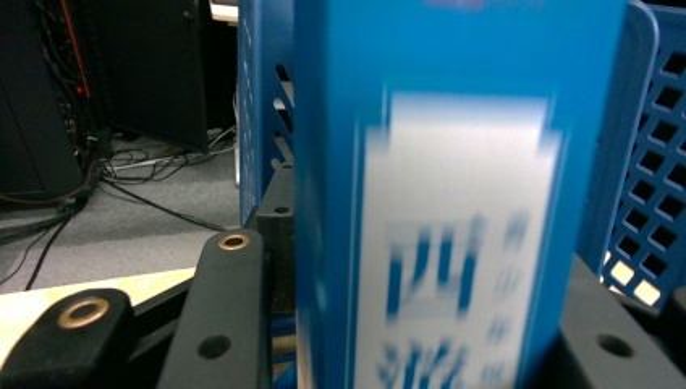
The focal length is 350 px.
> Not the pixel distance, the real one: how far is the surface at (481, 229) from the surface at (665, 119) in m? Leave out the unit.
0.245
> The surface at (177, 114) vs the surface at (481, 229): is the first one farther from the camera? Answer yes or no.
Yes.
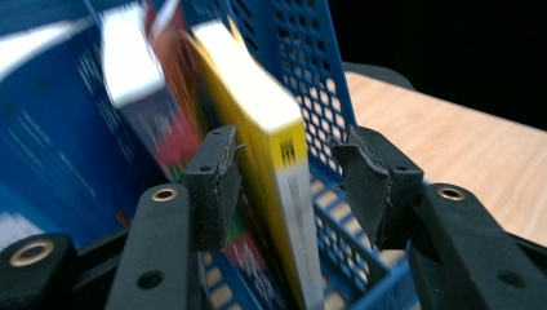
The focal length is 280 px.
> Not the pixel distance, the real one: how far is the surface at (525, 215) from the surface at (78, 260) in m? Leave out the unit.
0.383
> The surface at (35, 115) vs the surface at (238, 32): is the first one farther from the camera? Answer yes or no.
No.
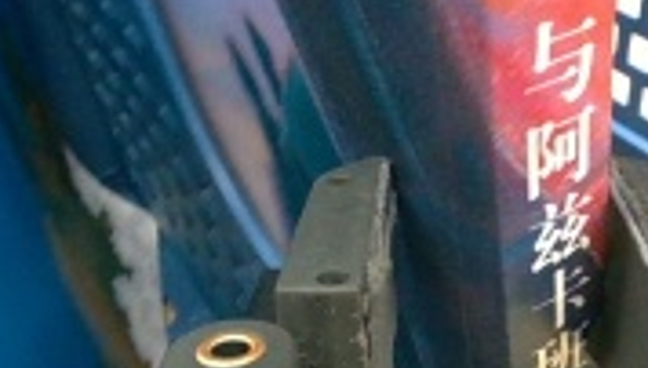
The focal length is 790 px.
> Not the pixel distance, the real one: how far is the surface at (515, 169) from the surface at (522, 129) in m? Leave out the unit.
0.005
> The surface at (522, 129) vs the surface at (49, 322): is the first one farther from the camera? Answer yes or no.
No.
